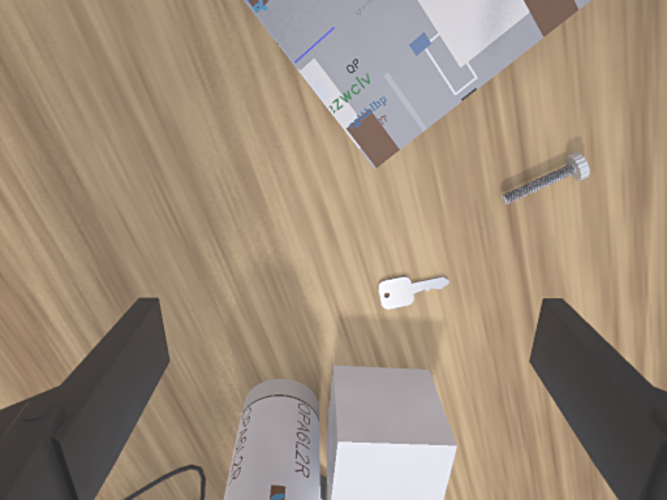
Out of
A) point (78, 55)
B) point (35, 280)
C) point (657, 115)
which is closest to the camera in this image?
point (78, 55)

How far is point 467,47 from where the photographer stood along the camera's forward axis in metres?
0.21

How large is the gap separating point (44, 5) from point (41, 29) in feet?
0.03

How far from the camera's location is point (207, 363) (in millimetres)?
280

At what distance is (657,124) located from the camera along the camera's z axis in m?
0.23

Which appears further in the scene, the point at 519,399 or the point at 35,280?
the point at 519,399

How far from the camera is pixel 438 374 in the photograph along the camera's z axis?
0.952 feet

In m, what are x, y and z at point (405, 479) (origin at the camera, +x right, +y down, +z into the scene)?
(0.039, 0.123, 0.240)

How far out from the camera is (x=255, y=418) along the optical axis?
0.848 ft

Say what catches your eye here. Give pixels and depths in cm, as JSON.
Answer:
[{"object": "key", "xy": [405, 289], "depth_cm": 26.1}, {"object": "cube", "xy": [387, 435], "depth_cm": 23.4}, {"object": "bolt", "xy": [569, 169], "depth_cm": 23.0}]

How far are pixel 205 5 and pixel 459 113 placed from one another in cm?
13.1

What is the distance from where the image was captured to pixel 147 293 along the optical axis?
10.22 inches

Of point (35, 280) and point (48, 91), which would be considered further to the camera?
point (35, 280)

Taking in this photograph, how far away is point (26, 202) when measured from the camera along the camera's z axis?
236 millimetres

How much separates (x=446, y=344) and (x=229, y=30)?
0.21 m

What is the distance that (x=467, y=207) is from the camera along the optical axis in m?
0.25

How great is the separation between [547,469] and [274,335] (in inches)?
8.95

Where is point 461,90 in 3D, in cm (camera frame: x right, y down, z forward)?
(6.1, -7.6, 21.3)
